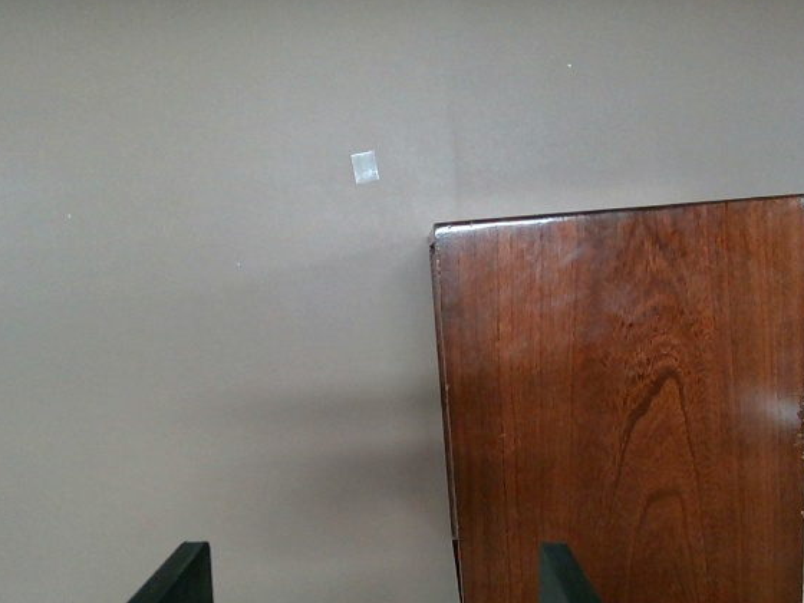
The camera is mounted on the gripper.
> Left/right offset of the glossy brown box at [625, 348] with respect to the end effector? A rough figure will do. Write numbers in words.
right: six inches
> Looking down the gripper's axis, how far ahead of the tips is the glossy brown box? A rough figure will do. Write numbers in words.
nine inches
